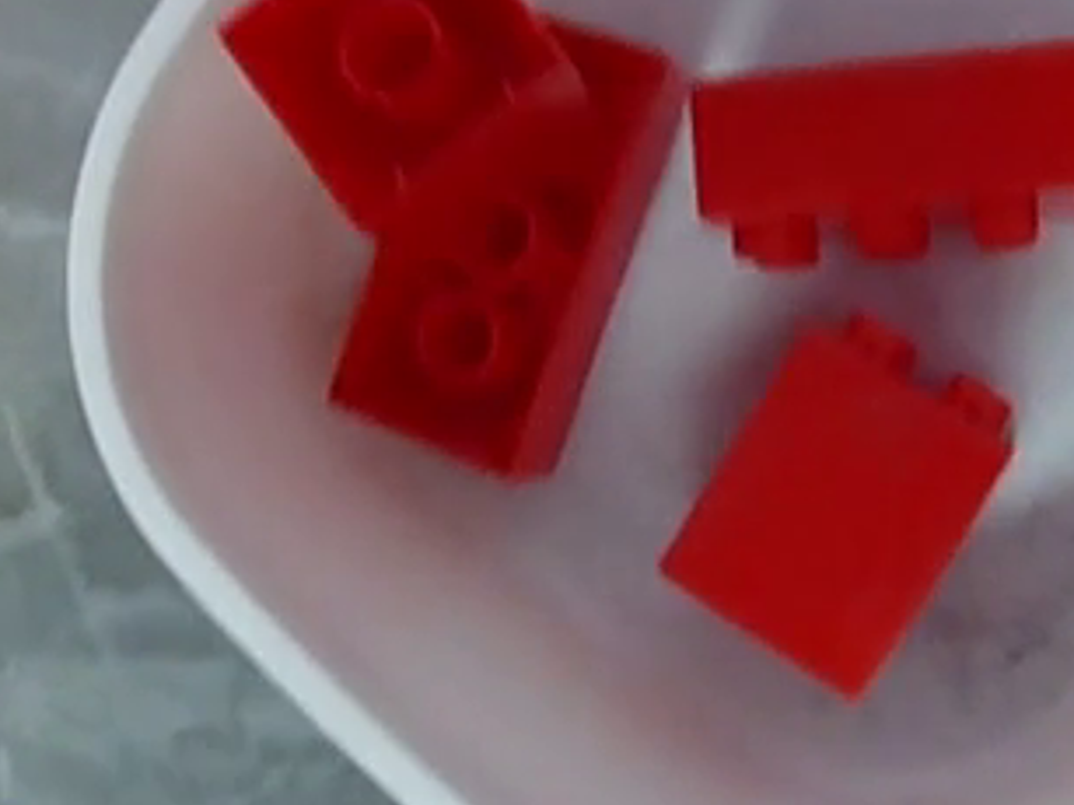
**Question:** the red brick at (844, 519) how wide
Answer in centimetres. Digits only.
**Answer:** 3.2

